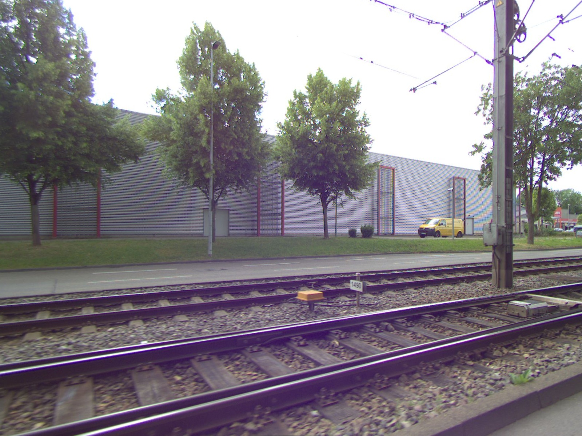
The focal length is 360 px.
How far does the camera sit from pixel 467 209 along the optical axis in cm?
5066

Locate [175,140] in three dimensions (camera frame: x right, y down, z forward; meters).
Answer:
(-7.39, -4.75, 23.02)

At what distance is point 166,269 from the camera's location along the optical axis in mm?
12619

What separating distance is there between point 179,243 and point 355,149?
13.6 meters

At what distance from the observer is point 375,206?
39958mm

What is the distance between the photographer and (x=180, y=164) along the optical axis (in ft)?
64.0

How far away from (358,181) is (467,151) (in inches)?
510

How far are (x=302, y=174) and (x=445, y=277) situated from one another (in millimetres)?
20926

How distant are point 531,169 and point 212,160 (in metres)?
24.4

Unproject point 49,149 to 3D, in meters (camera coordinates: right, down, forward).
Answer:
(-10.95, -2.98, 16.33)

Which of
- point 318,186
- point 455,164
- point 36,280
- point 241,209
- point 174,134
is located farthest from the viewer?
point 455,164

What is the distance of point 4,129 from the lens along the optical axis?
16.2 metres

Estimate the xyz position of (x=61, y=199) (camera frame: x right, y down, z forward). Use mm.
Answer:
(-15365, -1208, 24070)

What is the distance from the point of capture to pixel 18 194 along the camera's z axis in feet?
75.0

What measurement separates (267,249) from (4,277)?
12.5m

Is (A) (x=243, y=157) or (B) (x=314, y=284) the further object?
(A) (x=243, y=157)

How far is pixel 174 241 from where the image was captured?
21204 mm

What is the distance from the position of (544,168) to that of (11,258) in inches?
1376

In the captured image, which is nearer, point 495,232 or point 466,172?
point 495,232

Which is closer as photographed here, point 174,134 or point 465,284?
point 465,284

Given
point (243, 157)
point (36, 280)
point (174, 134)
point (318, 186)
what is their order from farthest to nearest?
point (318, 186) → point (243, 157) → point (174, 134) → point (36, 280)

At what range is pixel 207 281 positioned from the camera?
332 inches

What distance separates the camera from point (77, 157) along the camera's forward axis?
55.2ft
